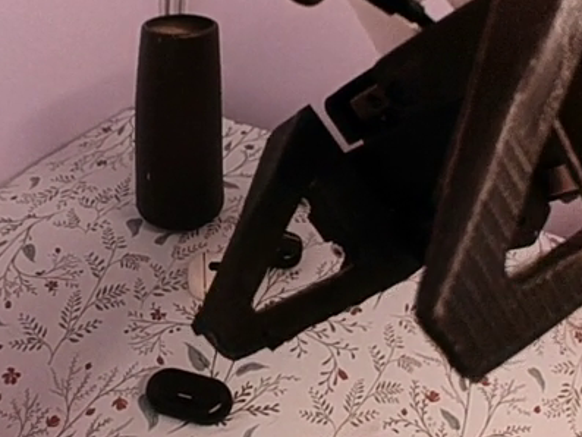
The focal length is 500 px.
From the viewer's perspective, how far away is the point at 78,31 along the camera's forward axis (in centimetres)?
59.3

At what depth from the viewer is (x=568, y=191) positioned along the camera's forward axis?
0.13 metres

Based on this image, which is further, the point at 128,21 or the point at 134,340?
the point at 128,21

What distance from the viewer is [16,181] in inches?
22.31

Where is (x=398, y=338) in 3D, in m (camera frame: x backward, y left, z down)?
(-0.442, -0.098, 0.109)

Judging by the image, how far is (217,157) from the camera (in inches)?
19.95

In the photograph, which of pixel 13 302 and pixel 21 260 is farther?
pixel 21 260

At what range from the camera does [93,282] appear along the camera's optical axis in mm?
453

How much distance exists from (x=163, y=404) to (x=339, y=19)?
0.53 metres

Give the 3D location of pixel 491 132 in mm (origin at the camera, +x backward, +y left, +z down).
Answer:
(-69, -29, -13)

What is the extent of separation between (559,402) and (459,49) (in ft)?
1.32

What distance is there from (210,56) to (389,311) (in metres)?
0.29

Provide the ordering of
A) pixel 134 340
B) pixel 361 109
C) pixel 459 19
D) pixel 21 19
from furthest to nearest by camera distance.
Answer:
1. pixel 21 19
2. pixel 134 340
3. pixel 361 109
4. pixel 459 19

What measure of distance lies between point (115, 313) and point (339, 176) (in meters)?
0.34

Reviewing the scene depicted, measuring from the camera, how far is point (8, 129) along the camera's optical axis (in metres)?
0.54

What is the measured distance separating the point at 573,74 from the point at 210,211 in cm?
47.8

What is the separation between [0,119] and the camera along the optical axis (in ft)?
1.73

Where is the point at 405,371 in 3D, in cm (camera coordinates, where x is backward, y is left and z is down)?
(-41.2, -9.9, 13.2)

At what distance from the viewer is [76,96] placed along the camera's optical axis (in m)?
0.64

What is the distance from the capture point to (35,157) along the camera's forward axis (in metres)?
0.60

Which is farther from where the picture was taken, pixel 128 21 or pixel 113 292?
pixel 128 21

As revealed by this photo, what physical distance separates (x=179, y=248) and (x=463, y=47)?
1.404ft

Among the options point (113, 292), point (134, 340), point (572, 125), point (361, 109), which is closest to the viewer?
point (572, 125)
